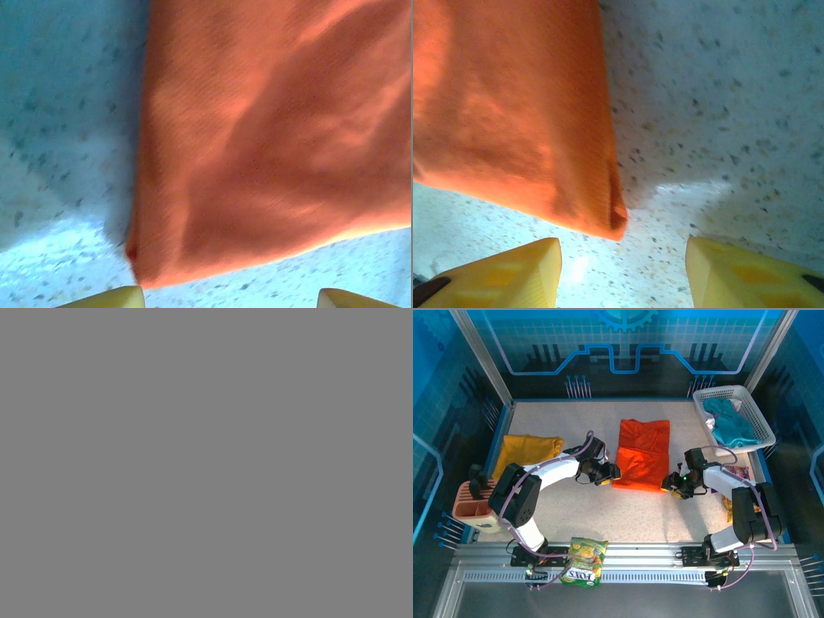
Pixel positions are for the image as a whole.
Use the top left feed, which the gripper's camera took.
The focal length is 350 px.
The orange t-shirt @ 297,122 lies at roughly 135 mm from the camera.
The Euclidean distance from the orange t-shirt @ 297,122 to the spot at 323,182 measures 30 mm.
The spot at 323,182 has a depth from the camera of 145 mm.
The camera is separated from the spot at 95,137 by 111 mm.
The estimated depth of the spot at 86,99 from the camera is 107 mm.
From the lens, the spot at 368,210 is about 160 mm away.
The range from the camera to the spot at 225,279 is 157 mm.
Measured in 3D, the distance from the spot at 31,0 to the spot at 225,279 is 127 mm.
